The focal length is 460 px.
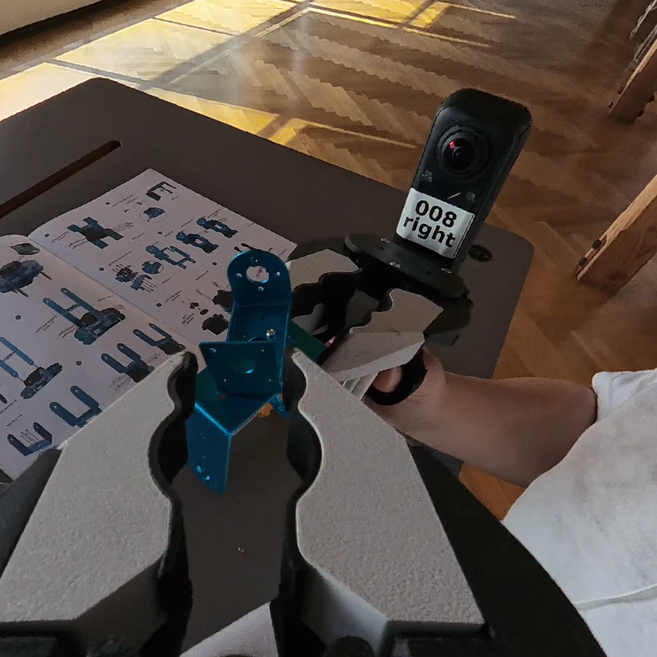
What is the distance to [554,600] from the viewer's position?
0.07 metres

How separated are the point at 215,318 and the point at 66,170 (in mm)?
336

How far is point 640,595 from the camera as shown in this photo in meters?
0.24

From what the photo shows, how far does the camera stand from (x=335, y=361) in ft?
0.58

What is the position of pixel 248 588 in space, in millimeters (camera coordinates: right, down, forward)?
(-59, 191, 312)

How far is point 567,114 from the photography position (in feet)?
13.95

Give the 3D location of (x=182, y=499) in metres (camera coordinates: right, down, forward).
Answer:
(-0.118, 0.138, 0.344)

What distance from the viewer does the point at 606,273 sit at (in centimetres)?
264.7

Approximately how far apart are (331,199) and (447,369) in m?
0.31

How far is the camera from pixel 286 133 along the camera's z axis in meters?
3.19

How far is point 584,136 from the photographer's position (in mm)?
4028

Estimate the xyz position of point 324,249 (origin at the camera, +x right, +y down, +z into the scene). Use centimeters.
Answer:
(-0.6, -4.1, 26.4)

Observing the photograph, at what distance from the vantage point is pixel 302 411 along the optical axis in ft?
0.34

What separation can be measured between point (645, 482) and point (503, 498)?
1.56 meters

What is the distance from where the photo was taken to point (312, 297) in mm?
218
